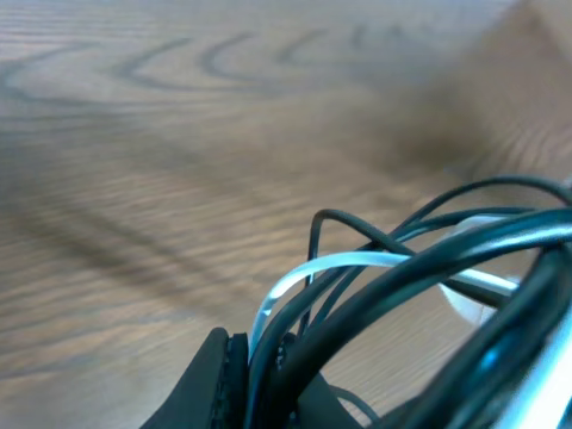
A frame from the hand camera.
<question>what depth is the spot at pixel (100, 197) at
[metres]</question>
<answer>0.318 metres.</answer>
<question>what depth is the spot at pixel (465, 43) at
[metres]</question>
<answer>0.682 metres.</answer>
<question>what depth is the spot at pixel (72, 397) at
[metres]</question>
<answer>0.256 metres.</answer>
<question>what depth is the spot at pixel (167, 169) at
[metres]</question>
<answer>0.354 metres.</answer>
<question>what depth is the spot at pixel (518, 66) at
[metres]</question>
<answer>0.728 metres.</answer>
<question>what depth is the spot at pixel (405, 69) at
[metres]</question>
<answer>0.577 metres.</answer>
